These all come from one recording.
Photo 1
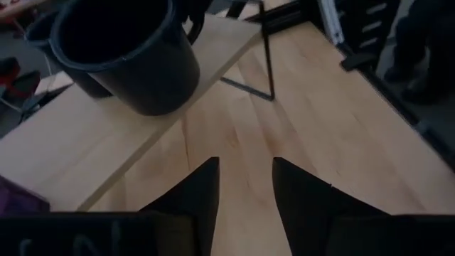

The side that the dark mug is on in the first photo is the left.
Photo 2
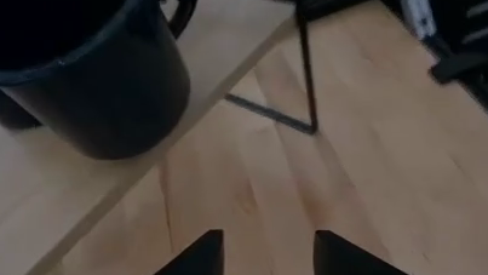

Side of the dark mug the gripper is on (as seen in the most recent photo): right
